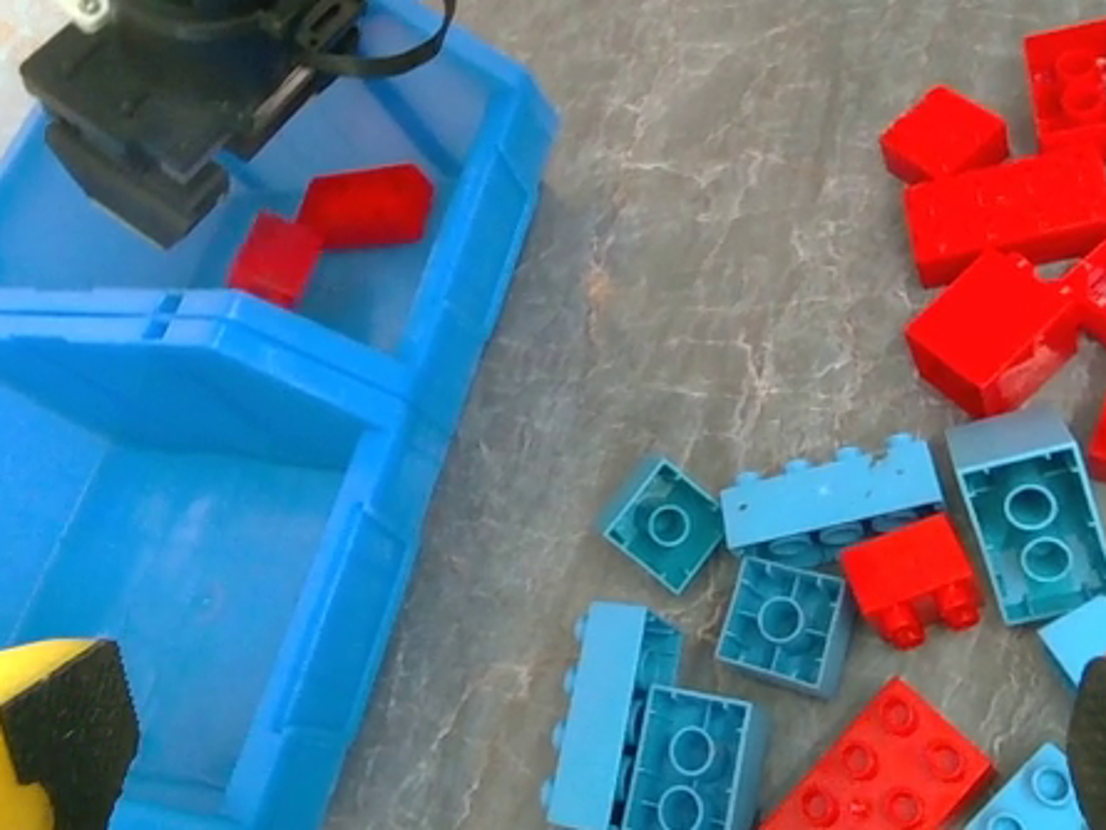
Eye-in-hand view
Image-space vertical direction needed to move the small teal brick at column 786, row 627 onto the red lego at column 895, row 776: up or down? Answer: down
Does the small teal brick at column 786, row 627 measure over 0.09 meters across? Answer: nope
